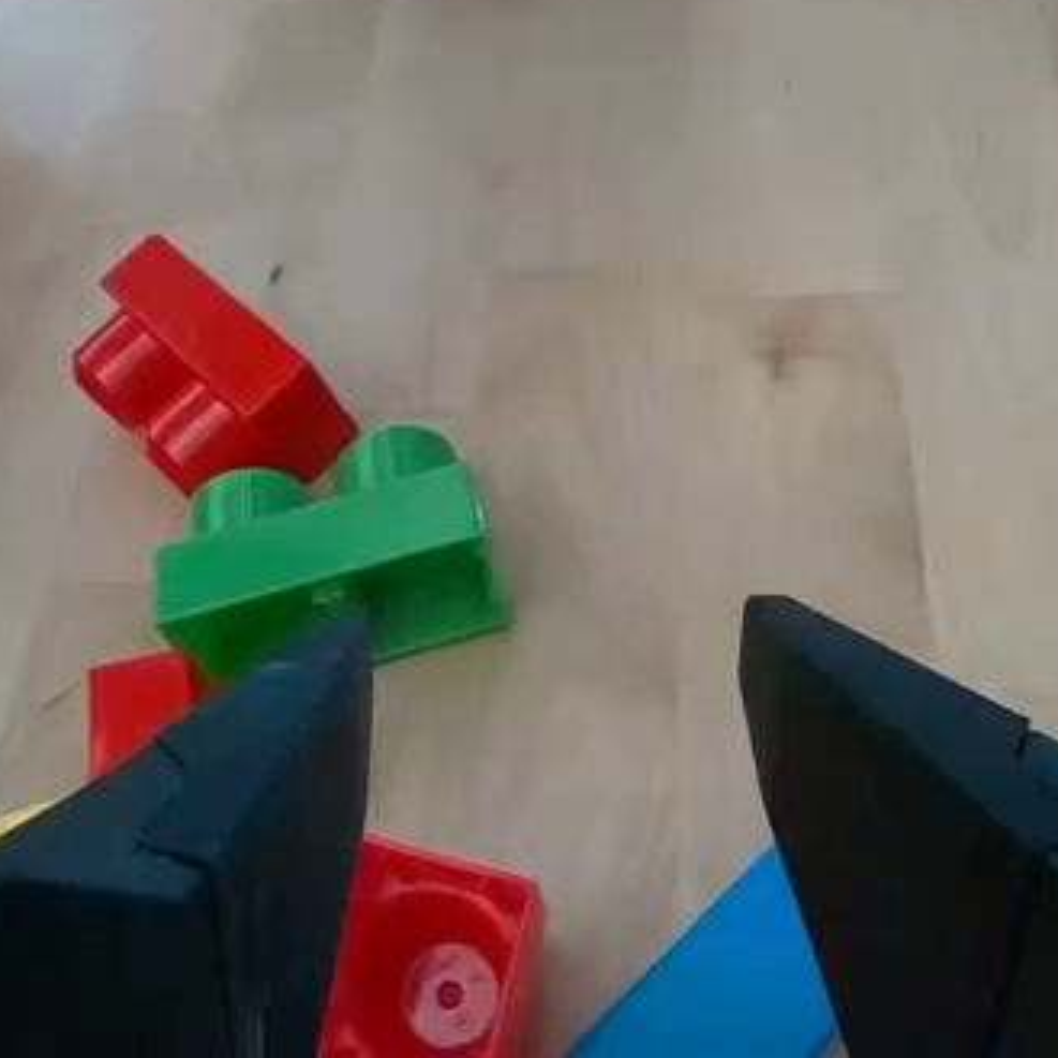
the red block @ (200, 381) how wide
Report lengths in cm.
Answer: ~3.6cm
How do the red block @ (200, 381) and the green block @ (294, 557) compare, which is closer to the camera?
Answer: the green block
